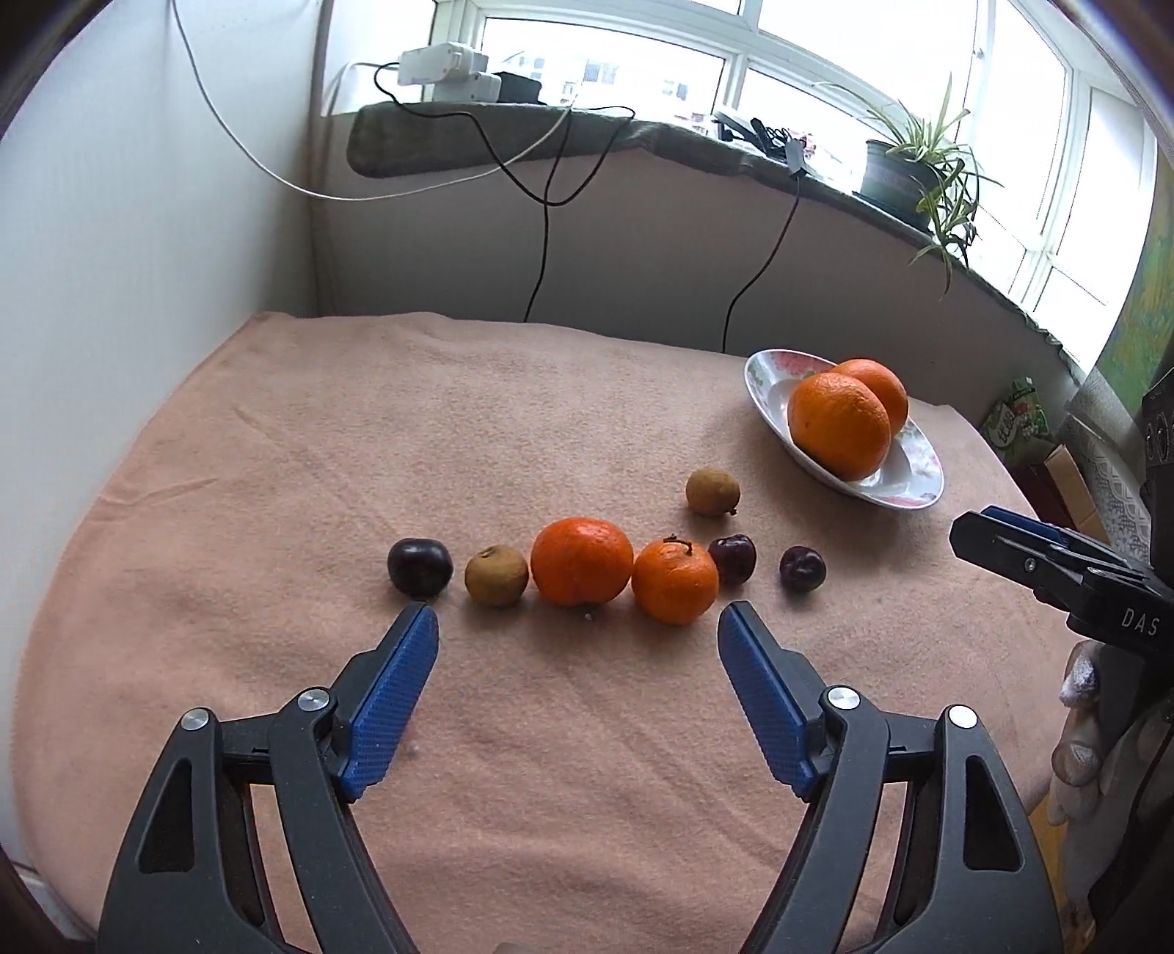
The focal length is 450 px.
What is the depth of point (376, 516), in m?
0.20
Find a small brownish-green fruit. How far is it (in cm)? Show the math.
Pixel: (495, 574)
Opposite edges: (464, 576), (529, 576)
Apparent size = 529 − 464 = 65 px
Physical size ≈ 2.6 cm
Distance from the camera = focal length × physical size / apparent size = 450 × 2.6 / 65 = 18.0 cm
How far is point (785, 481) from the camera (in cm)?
27.0
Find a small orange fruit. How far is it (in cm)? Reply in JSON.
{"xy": [674, 574], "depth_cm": 17.1}
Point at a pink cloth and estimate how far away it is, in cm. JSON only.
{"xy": [585, 793], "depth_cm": 13.0}
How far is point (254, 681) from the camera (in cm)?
13.1
